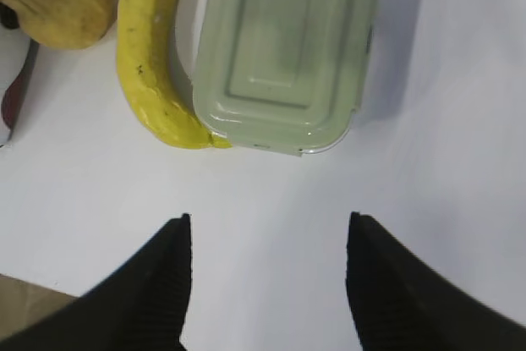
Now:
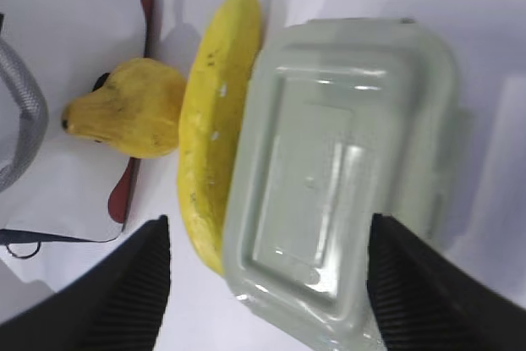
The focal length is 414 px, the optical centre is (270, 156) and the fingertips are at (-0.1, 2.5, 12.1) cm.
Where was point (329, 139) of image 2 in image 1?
out of view
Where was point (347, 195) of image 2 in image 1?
[313, 28]
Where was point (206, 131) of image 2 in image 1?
[150, 13]
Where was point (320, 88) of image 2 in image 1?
out of view
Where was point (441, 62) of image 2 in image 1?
out of view
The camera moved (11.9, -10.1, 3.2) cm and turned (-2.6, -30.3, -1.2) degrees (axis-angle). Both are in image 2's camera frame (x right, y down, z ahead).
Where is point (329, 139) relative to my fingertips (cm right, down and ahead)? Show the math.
Same point in image 1: out of view, so can't triangulate
Estimated depth ≈ 17.5 cm
Right of the camera = (x - centre x) × depth / focal length = (329 - 270) × 17.5 / 414 = 2.5 cm
Down from the camera = (y - centre y) × depth / focal length = (139 - 156) × 17.5 / 414 = -0.7 cm
Offset = (right, down, depth) - fingertips = (2.5, -0.7, 17.5) - (-0.1, 2.5, 12.1) = (2.6, -3.2, 5.4) cm
Between the fingers? no
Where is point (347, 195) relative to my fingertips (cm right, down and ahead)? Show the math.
Same point in image 1: (313, 28)
Lens distortion: small
Corrected for the turn = (313, 28) rotated by (2.6, 30.3, 1.2) degrees = (581, -23)
Disparity in x = 581 - 347 = 234 px
Pixels from centre = 581 - 270 = 311 px
Depth = (focal length × move right - pixels from centre × move ahead) / disparity = (414 × 11.9 - 311 × 3.2) / 234 = (4926.6 - 995.2) / 234 = 3931.4 / 234 = 16.8 cm
Right of the camera = (x - centre x) × depth / focal length = (347 - 270) × 16.8 / 414 = 3.1 cm
Down from the camera = (y - centre y) × depth / focal length = (195 - 156) × 16.8 / 414 = 1.6 cm
Offset = (right, down, depth) - fingertips = (3.1, 1.6, 16.8) - (-0.1, 2.5, 12.1) = (3.2, -0.9, 4.7) cm
Between the fingers? no
